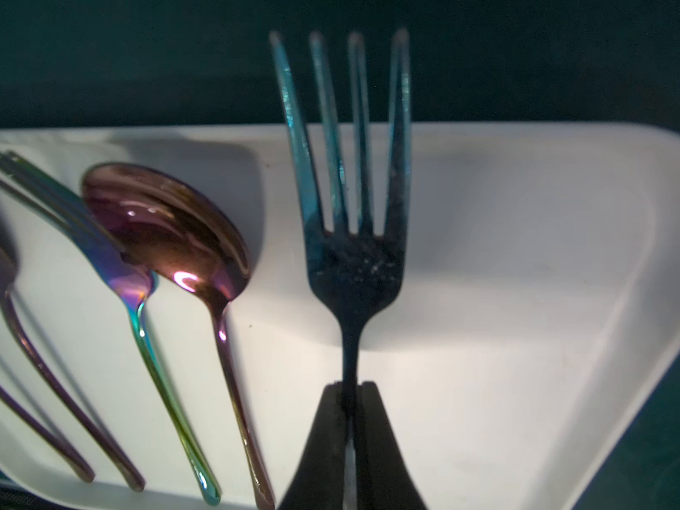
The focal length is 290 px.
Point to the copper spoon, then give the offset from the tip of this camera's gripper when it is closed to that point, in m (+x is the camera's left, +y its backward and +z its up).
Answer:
[165, 230], offset (0.051, 0.021, 0.055)

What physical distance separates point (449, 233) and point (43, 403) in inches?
8.57

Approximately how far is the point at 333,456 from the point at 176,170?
0.277 feet

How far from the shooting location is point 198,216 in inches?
2.93

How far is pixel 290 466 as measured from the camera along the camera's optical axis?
0.503ft

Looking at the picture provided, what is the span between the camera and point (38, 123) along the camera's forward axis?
8.3cm

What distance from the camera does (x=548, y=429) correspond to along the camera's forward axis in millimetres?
116

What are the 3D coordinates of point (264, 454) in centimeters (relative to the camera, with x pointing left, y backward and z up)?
(3.9, -15.1, -9.7)

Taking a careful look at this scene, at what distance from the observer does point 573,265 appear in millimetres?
83

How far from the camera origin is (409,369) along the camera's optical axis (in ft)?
0.36

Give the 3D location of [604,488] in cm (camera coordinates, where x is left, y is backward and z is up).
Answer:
(-12.0, -13.2, -9.9)

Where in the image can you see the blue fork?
(354, 265)

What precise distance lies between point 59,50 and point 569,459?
8.61 inches

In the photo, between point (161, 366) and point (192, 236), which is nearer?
point (192, 236)

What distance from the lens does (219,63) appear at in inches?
2.76

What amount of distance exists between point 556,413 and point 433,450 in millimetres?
53

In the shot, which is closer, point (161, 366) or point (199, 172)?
point (199, 172)

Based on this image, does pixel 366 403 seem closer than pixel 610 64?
No

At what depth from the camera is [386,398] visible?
12.0 centimetres
